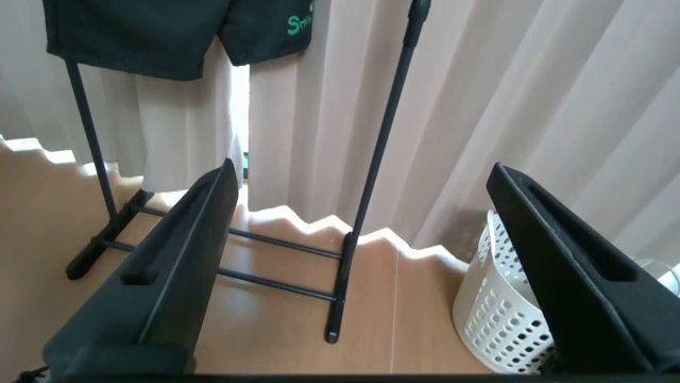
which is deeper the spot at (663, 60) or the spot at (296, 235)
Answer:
The spot at (296, 235).
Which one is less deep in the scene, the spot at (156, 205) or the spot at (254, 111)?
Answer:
The spot at (254, 111).
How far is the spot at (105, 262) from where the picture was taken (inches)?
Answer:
Roughly 39.3 in.
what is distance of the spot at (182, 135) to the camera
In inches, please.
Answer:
Roughly 43.5 in.
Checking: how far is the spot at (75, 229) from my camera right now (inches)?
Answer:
Roughly 42.1 in.
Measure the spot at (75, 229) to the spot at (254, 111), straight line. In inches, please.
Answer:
Roughly 27.2 in.
